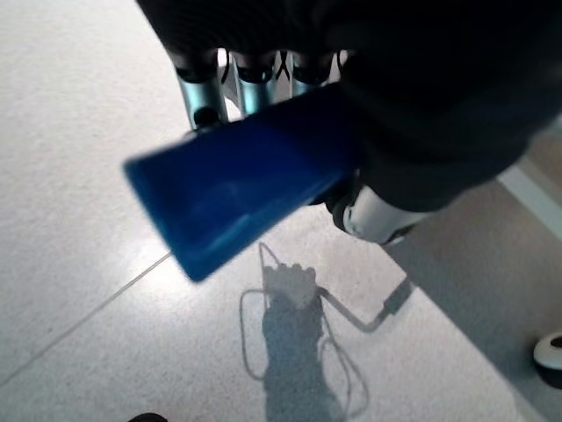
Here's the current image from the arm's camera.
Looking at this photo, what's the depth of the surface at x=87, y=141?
The distance from the camera to the surface at x=87, y=141 is 38.4 centimeters.

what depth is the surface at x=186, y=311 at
From where the picture was taken, the surface at x=186, y=311 is about 33.5 centimeters away.

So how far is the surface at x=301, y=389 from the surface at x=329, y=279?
The distance from the surface at x=301, y=389 to the surface at x=329, y=279 is 13.3 centimeters.

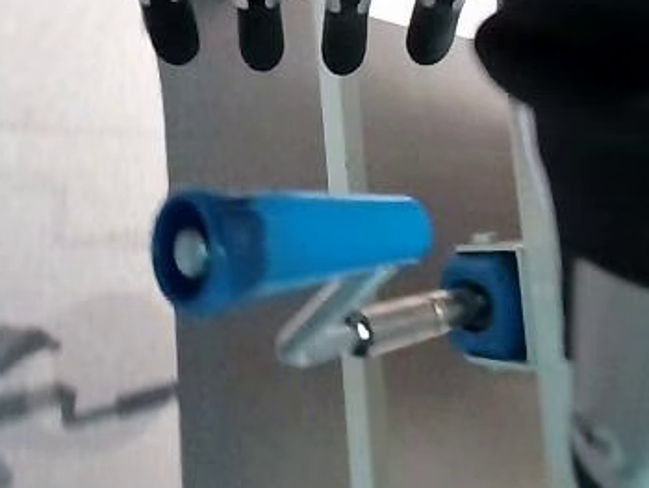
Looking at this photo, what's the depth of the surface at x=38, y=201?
The distance from the camera to the surface at x=38, y=201 is 56.4 centimeters.

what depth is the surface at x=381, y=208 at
From where the picture was taken, the surface at x=381, y=208 is about 14.2 centimeters away.

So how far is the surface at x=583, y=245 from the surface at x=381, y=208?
The distance from the surface at x=583, y=245 to the surface at x=381, y=208 is 7.5 centimeters.

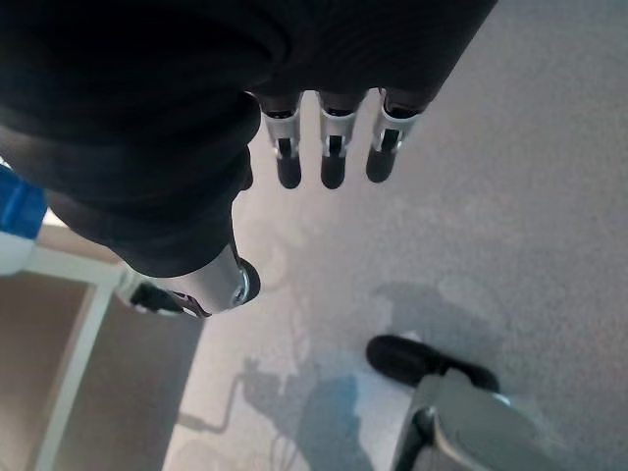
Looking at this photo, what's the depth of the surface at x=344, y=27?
The distance from the camera to the surface at x=344, y=27 is 5.3 centimeters.

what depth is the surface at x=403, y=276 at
From where the picture was taken, the surface at x=403, y=276 is about 52.9 centimeters away.

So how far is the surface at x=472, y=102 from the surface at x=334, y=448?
The distance from the surface at x=472, y=102 to the surface at x=334, y=448 is 64.2 centimeters.

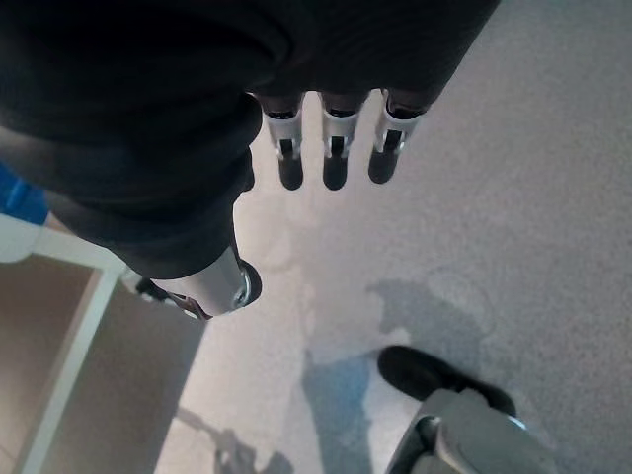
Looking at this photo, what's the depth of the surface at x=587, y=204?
The distance from the camera to the surface at x=587, y=204 is 45.9 centimeters.

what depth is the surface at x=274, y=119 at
From where the picture was taken, the surface at x=274, y=119 is about 13.8 centimeters away.

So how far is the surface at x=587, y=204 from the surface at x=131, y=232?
The distance from the surface at x=587, y=204 to the surface at x=131, y=232 is 60.7 centimeters.

